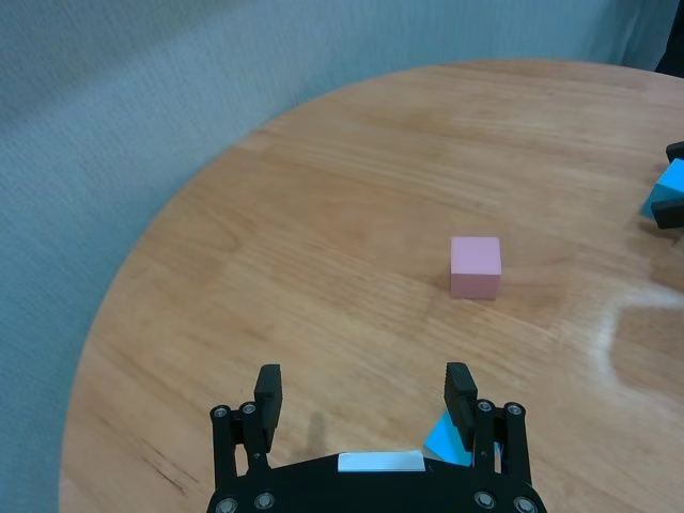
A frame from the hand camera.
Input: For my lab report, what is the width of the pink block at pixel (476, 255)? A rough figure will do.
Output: 1 inch
